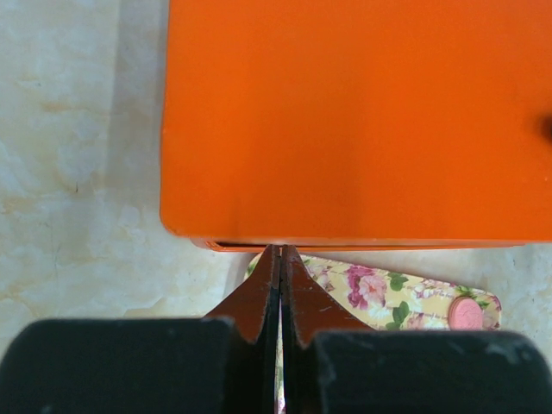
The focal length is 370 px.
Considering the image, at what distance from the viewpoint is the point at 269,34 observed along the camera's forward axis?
8.78 inches

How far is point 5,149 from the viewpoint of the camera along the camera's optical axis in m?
0.25

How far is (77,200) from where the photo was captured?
266mm

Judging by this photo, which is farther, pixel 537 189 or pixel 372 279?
pixel 372 279

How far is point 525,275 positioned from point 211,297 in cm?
38.0

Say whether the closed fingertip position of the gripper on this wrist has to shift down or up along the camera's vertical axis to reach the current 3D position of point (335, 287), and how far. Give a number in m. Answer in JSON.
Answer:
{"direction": "down", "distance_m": 0.053}

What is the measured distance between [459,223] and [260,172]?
0.14 m

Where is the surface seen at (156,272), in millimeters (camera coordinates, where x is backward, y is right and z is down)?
(-283, -90, 49)

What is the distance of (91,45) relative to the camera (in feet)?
0.91

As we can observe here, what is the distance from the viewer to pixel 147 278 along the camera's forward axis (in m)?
0.28

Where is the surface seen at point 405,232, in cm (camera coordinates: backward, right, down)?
(-23.7, 8.3, 1.6)

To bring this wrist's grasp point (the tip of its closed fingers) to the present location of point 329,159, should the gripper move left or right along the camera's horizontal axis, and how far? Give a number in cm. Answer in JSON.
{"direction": "right", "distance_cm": 3.0}

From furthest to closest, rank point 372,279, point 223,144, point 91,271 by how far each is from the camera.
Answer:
point 372,279 > point 91,271 > point 223,144

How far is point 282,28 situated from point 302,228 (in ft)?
0.40

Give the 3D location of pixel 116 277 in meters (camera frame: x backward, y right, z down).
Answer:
(-0.272, -0.116, 0.051)

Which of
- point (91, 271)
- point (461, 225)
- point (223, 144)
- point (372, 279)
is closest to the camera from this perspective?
point (223, 144)

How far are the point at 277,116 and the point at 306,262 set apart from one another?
0.15 meters

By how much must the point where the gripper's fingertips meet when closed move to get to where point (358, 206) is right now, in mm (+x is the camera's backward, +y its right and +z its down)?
(-82, 49, -20)

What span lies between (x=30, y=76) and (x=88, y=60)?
0.04 m

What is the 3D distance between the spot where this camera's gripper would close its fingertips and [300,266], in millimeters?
31

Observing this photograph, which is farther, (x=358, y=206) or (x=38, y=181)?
(x=38, y=181)

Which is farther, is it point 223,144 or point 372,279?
point 372,279

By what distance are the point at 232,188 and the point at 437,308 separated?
27.6 centimetres

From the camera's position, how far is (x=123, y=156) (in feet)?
0.92

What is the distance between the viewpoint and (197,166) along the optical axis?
215 millimetres

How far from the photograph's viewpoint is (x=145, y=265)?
280 millimetres

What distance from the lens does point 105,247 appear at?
271mm
